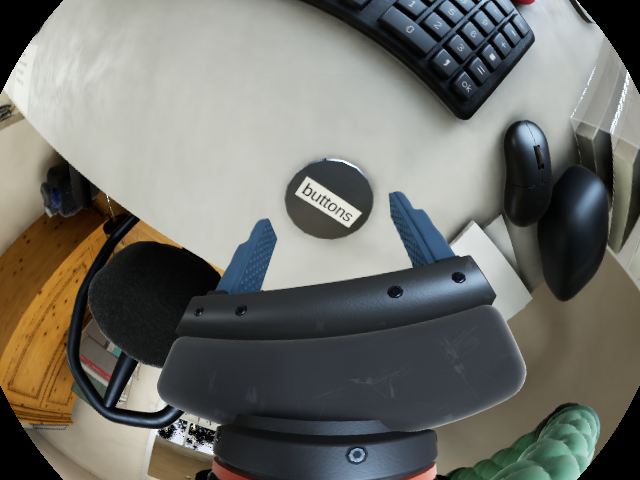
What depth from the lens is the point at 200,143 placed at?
144mm

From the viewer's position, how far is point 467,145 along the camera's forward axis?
13.5 cm

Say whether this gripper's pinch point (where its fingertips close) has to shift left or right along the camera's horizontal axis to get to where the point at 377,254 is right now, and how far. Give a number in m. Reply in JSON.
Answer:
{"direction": "right", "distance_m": 0.050}

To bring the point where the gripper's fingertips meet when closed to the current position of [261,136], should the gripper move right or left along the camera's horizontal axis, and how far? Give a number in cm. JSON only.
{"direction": "left", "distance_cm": 5.1}

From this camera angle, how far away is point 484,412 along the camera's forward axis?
52.4 centimetres

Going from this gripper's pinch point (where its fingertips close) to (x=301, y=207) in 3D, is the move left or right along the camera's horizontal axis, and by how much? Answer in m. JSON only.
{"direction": "left", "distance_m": 0.022}

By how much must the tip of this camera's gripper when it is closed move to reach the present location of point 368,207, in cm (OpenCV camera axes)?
(3.4, -1.0, 2.1)

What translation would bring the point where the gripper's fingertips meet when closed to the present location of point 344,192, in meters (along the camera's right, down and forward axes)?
(0.013, -0.021, 0.014)

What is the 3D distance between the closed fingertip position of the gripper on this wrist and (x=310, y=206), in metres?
0.029

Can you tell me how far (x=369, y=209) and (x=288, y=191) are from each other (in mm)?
69

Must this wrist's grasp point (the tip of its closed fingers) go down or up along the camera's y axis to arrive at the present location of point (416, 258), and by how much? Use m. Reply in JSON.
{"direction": "down", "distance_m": 0.026}

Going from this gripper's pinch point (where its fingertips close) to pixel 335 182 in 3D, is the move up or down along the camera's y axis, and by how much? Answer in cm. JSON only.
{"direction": "up", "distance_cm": 2.8}

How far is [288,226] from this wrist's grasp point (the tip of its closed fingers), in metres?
0.052

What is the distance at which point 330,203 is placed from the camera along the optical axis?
171 mm

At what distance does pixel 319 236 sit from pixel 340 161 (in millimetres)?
71

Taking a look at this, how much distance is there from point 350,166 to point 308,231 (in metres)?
0.069

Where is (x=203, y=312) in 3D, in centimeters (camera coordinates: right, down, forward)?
(-4.4, 2.8, 6.9)

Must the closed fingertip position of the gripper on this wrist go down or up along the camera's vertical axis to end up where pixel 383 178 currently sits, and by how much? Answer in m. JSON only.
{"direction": "up", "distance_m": 0.033}

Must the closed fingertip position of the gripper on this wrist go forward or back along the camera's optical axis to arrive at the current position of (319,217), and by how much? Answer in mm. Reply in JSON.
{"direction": "forward", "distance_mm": 28}

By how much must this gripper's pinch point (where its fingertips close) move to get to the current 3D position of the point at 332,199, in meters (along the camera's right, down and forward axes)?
(0.003, -0.016, 0.018)
